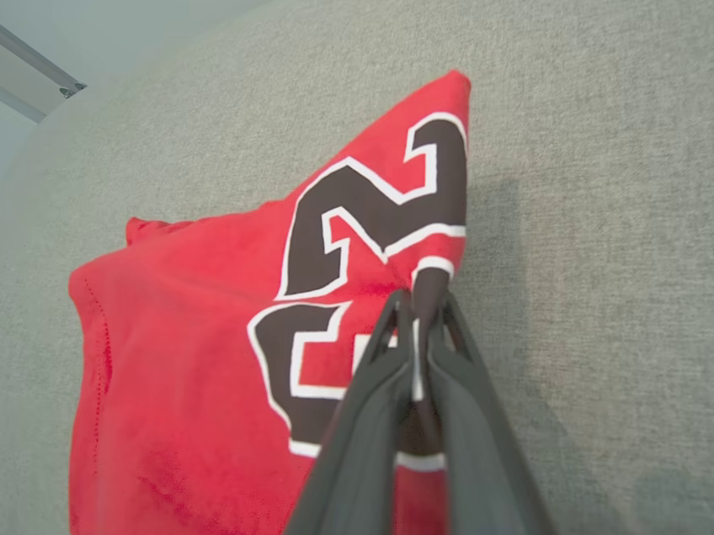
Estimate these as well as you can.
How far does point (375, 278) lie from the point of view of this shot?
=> 0.113 metres
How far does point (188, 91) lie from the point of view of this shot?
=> 0.339 metres
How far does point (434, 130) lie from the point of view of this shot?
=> 0.110 metres
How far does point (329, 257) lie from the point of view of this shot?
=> 0.130 metres
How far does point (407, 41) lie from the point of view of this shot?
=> 0.222 metres
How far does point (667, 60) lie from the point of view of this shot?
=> 0.142 metres
